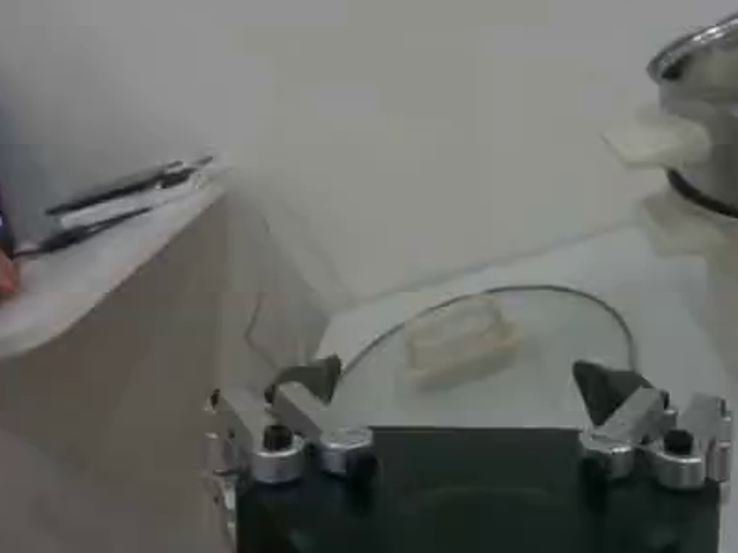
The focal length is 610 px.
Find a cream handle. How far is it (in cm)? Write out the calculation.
Location: (663, 139)
Edges: (606, 142), (705, 131)
Span in the image = sqrt((705 - 606)^2 + (142 - 131)^2) = 100 px
Real span: about 5.6 cm
Depth = focal length * real span / span in the image = 610 * 5.6 / 100 = 34.2 cm
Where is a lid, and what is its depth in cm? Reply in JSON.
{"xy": [468, 365], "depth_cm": 53.1}
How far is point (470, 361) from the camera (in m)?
0.523
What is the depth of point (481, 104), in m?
0.672
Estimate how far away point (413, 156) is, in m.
0.699
